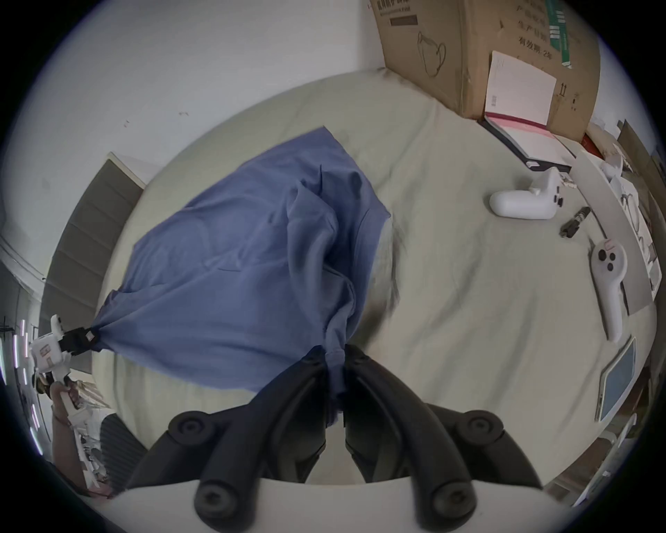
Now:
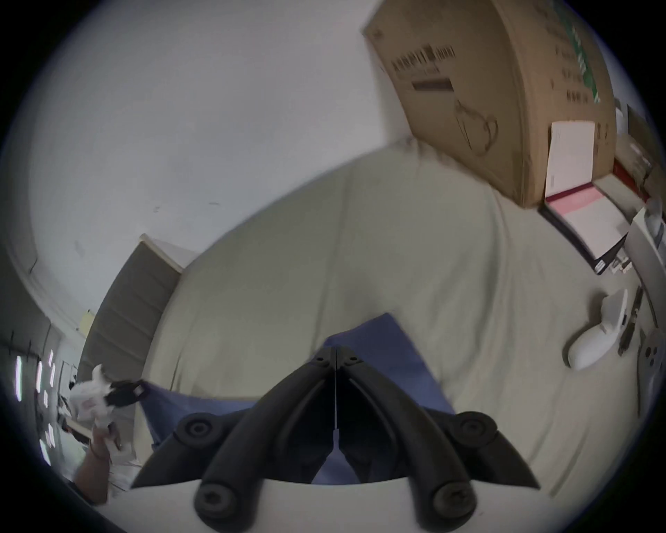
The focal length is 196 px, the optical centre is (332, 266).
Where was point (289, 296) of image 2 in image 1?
[235, 163]
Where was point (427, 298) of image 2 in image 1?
[347, 148]
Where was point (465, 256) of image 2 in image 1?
[390, 128]
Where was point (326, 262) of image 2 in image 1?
[273, 137]
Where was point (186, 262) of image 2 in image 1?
[149, 177]
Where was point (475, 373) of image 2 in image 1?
[381, 195]
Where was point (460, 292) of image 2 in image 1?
[378, 146]
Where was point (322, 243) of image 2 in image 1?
[274, 127]
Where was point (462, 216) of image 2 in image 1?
[399, 109]
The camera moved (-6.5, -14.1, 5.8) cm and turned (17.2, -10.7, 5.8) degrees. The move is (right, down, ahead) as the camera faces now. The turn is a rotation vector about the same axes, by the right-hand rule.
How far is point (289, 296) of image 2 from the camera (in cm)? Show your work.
Same point in image 1: (235, 163)
Lens distortion: too large to triangulate
Estimated depth ≈ 37.4 cm
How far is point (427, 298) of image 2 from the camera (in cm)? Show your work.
Same point in image 1: (347, 148)
Lens distortion: too large to triangulate
Estimated depth ≈ 24.4 cm
